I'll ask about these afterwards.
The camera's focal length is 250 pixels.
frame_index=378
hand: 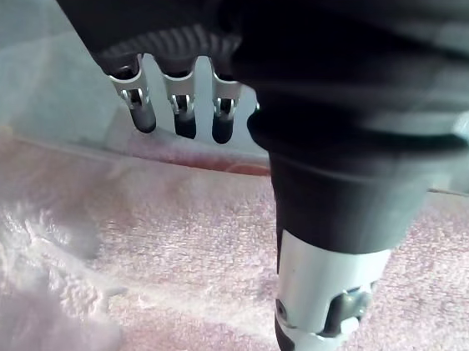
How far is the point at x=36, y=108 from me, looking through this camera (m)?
0.180 m
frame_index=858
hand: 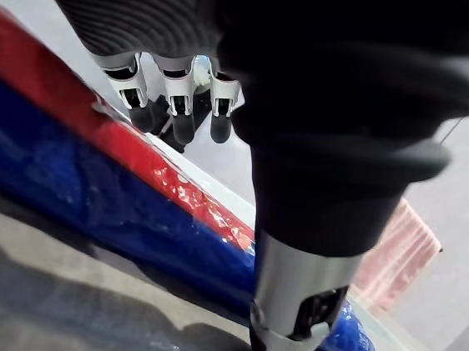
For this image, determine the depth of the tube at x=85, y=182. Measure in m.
0.087 m
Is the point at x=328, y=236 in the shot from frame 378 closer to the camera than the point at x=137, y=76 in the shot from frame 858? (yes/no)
yes
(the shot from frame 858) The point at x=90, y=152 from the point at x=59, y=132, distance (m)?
0.011 m
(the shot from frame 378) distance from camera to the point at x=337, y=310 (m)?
0.082 m
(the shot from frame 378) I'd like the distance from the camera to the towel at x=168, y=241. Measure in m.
0.162 m
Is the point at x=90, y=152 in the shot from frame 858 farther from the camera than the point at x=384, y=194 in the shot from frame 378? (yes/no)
yes
